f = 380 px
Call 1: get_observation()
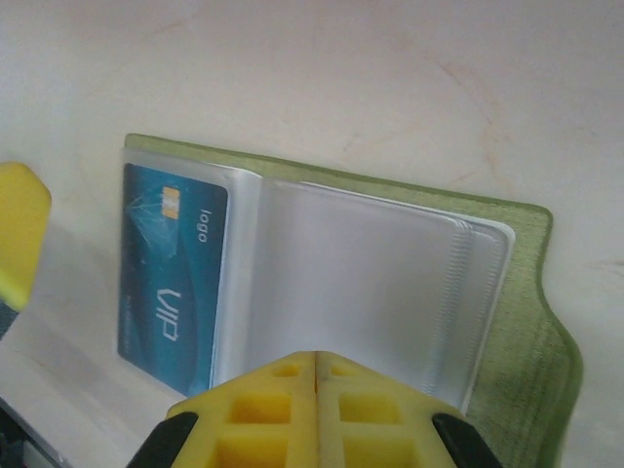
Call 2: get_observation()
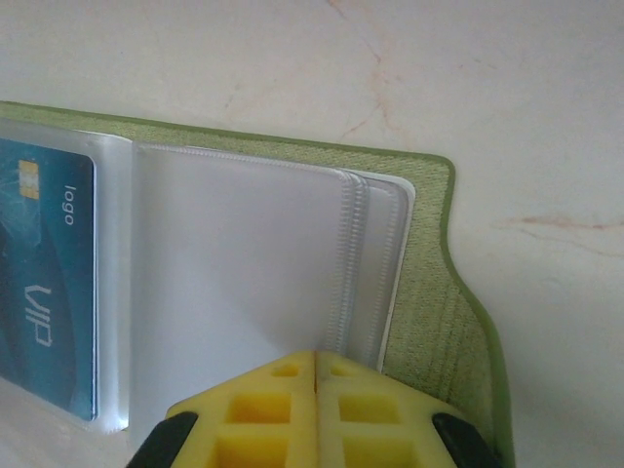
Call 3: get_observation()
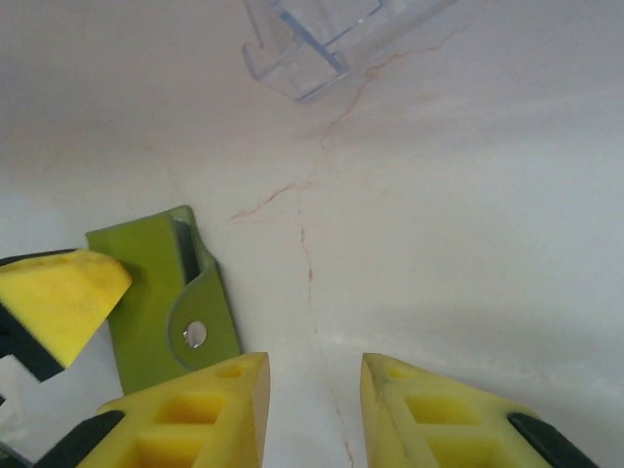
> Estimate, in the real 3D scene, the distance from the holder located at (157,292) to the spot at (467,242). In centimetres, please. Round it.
About 14 centimeters
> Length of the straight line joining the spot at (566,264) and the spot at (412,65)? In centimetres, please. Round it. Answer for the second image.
About 5 centimeters
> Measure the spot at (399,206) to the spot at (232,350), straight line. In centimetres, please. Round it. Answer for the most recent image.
About 10 centimeters
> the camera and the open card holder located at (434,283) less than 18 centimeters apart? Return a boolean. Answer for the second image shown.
True
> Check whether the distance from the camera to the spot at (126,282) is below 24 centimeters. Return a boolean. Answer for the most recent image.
True
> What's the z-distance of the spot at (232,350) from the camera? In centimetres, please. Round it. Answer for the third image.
About 17 centimeters
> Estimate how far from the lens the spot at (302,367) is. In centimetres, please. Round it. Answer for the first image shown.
About 8 centimeters
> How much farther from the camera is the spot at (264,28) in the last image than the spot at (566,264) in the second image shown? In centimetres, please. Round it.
7 centimeters
